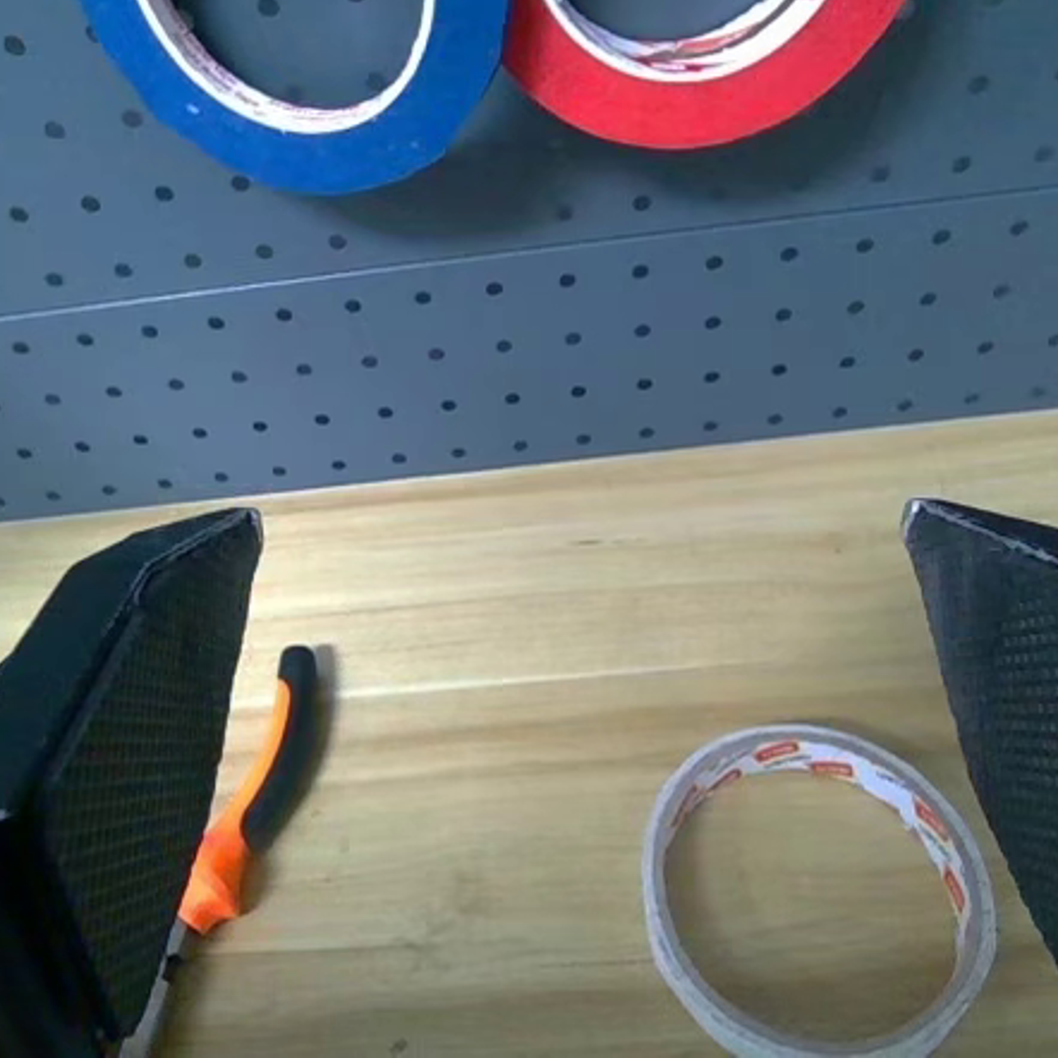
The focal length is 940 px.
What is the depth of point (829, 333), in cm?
34.8
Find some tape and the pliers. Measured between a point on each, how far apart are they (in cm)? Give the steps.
Tape: pixel (771, 748), depth ≈ 27.8 cm
Pliers: pixel (259, 807), depth ≈ 28.5 cm
Difference in the image plane ≈ 15.5 cm
Depth difference = 28.5 − 27.8 = 0.7 cm
Distance = √(difference in the image plane² + depth difference²) = √(15.5² + 0.7²) = 15.5 cm
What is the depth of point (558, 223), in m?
0.313
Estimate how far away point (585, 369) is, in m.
0.359
